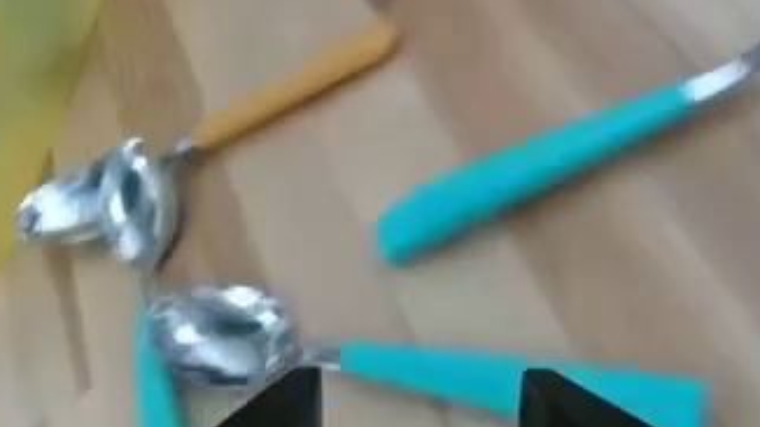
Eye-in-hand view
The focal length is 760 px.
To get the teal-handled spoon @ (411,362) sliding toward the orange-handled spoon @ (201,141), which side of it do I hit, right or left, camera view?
right

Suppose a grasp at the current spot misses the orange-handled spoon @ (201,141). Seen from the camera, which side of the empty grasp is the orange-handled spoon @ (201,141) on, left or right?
left

